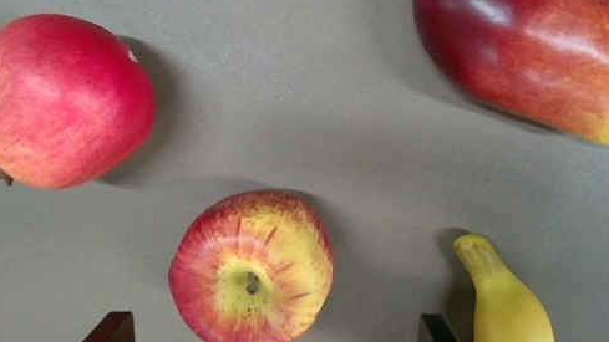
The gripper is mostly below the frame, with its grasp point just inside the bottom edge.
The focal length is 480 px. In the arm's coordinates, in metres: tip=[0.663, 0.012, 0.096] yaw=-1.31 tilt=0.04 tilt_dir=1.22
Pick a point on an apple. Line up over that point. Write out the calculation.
Apple: pixel (252, 271)
Where the gripper would land: (284, 302)
Error right in the picture ≈ -0.014 m
Error up in the picture ≈ 0.011 m
Picture right, in the arm's axes = (cos(yaw), sin(yaw)) = (cos(-1.31), sin(-1.31)) = (0.258, -0.966)
Picture up, in the arm's axes = (-sin(yaw), cos(yaw)) = (0.966, 0.258)
Move = error right × picture right + error up × picture up = -0.014 × (0.258, -0.966) + 0.011 × (0.966, 0.258) = (0.007, 0.016) m
Target = tip + move = (0.663, 0.012) + (0.007, 0.016) = (0.670, 0.028) m
Distance to move = √(0.007² + 0.016²) = 0.017 m
Already lined up (within 0.02 m)? 0.017 < 0.02, so yes
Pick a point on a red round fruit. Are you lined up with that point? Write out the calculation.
Red round fruit: pixel (56, 100)
Where the gripper would land: (284, 302)
Error right in the picture ≈ -0.087 m
Error up in the picture ≈ 0.085 m
Picture right, in the arm's axes = (cos(yaw), sin(yaw)) = (cos(-1.31), sin(-1.31)) = (0.258, -0.966)
Picture up, in the arm's axes = (-sin(yaw), cos(yaw)) = (0.966, 0.258)
Move = error right × picture right + error up × picture up = -0.087 × (0.258, -0.966) + 0.085 × (0.966, 0.258) = (0.060, 0.106) m
Target = tip + move = (0.663, 0.012) + (0.060, 0.106) = (0.723, 0.118) m
Distance to move = √(0.060² + 0.106²) = 0.122 m
Lined up (within 0.02 m)? 0.122 ≥ 0.02, so no
